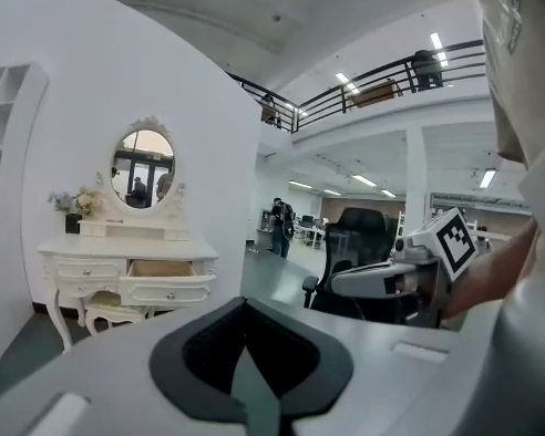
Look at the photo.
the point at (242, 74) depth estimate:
4.43 m
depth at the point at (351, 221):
1.32 m
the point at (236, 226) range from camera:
1.50 m
